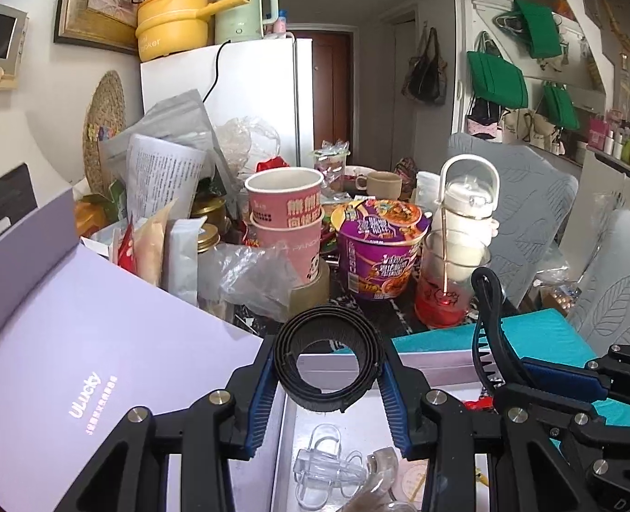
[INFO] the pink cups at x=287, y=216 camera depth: 29 cm
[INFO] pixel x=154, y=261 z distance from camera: 24 cm
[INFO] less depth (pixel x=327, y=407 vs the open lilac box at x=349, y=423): pixel x=327, y=407
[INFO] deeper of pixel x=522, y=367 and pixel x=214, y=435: pixel x=522, y=367
